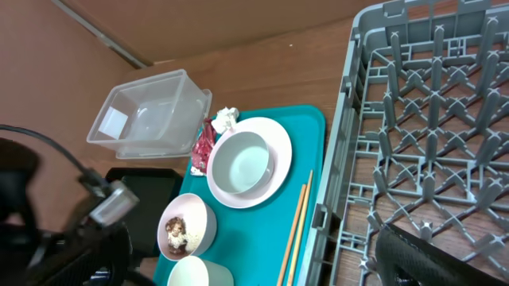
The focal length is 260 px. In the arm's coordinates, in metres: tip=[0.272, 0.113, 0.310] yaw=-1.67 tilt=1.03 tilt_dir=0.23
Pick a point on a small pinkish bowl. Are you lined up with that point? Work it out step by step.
Small pinkish bowl: pixel (188, 207)
Spot straight below the gripper: (365, 273)
Error right in the image ~ -0.304 m
Error up in the image ~ 0.119 m
Image right, in the arm's axes = (cos(yaw), sin(yaw)) = (cos(-1.67), sin(-1.67)) = (-0.099, -0.995)
Image up, in the arm's axes = (-sin(yaw), cos(yaw)) = (0.995, -0.099)
Move = error right * image right + error up * image up = -0.304 * (-0.099, -0.995) + 0.119 * (0.995, -0.099) = (0.149, 0.291) m
New position = tip + move = (0.272, 0.113) + (0.149, 0.291) = (0.421, 0.404) m
Length of the move = sqrt(0.149**2 + 0.291**2) = 0.327 m
Lined up (within 0.02 m)? 0.327 >= 0.02, so no
